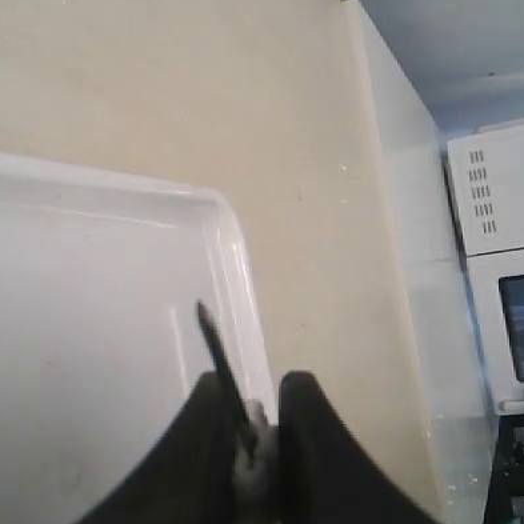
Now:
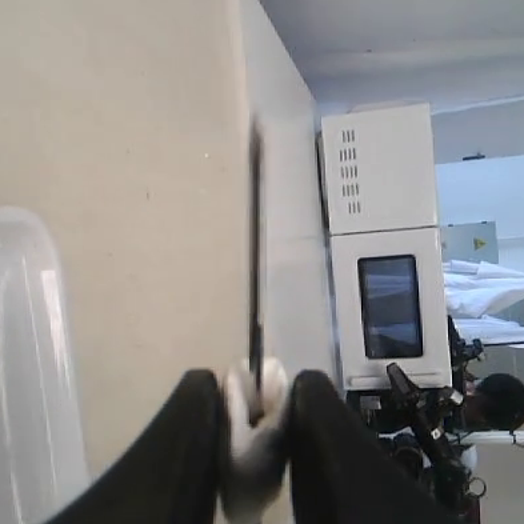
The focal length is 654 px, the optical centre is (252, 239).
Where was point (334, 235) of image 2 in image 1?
[470, 256]
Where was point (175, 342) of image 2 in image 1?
[332, 329]
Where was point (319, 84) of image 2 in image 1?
[441, 110]
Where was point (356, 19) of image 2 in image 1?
[474, 41]
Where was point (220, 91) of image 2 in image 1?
[351, 113]
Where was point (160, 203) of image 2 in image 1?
[310, 205]
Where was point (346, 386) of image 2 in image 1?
[497, 411]
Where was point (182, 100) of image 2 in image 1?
[319, 119]
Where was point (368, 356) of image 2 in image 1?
[519, 379]
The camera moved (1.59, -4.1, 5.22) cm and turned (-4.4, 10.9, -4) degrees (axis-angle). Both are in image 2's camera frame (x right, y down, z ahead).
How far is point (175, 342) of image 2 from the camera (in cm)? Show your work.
Same point in image 1: (332, 329)
Lens distortion: small
Without the rotation = (332, 329) rotated by (4.4, -10.9, 4) degrees = (202, 279)
Parallax in y = 279 - 342 = -63 px
Pixels from centre = 279 - 239 = 40 px
Depth = (focal length · move down - pixels from centre · move ahead) / parallax = (654 · (-4.1) - 40 · 5.22) / (-63) = (-2681.4 - 208.8) / (-63) = -2890.2 / (-63) = 45.9 cm
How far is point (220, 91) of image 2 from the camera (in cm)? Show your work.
Same point in image 1: (351, 113)
Lens distortion: small
Without the rotation = (351, 113) rotated by (4.4, -10.9, 4) degrees = (237, 65)
Parallax in y = 65 - 91 = -26 px
Pixels from centre = 65 - 239 = -174 px
Depth = (focal length · move down - pixels from centre · move ahead) / parallax = (654 · (-4.1) - (-174) · 5.22) / (-26) = (-2681.4 - (-908.28)) / (-26) = -1773.12 / (-26) = 68.2 cm
